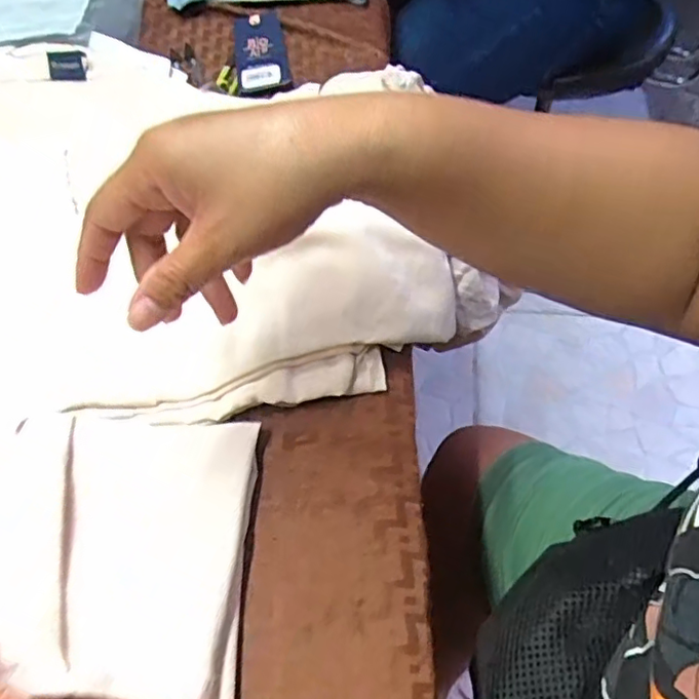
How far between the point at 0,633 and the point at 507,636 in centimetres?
25.4

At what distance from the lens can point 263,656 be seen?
293 millimetres

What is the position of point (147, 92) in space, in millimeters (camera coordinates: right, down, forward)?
(-153, -194, 477)

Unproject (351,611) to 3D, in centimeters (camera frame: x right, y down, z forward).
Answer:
(0.1, 12.7, 30.2)

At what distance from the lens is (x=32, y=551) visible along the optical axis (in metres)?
0.292

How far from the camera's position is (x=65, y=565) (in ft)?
0.951

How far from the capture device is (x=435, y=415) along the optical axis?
1.103 meters

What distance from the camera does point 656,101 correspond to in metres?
1.474

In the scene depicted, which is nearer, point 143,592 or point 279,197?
point 279,197

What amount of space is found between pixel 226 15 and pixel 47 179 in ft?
1.026

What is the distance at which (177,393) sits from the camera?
0.363 metres

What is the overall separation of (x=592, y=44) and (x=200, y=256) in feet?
2.807

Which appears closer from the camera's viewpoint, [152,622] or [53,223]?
[152,622]

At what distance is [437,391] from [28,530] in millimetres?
877

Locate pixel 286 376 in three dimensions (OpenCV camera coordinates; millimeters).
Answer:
(-35, 15, 354)

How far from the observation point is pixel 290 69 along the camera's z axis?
59.9cm

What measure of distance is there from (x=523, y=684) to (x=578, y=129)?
280 millimetres

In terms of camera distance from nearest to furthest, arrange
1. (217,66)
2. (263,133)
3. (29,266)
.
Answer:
(263,133) → (29,266) → (217,66)

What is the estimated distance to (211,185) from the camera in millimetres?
239

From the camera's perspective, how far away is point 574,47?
0.883m

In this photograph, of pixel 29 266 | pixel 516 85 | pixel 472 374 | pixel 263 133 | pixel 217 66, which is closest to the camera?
pixel 263 133

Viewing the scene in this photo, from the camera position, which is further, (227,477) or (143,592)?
(227,477)

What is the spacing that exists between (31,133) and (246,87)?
0.194 m
